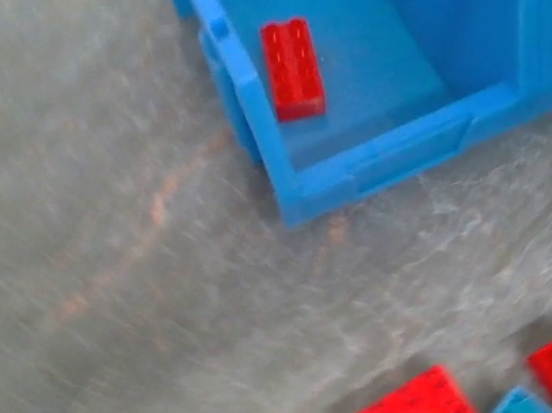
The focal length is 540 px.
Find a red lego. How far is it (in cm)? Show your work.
Position in the image: (288, 46)
Endpoints: (269, 74), (317, 64)
Apparent span = √((317 - 269)² + (74 - 64)²) = 49 px
True span ≈ 3.1 cm
Depth = focal length × true span / apparent span = 540 × 3.1 / 49 = 34.2 cm
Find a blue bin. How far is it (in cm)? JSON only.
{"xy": [450, 39], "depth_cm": 32.2}
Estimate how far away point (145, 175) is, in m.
0.345
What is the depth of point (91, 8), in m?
0.396
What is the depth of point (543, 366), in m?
0.270
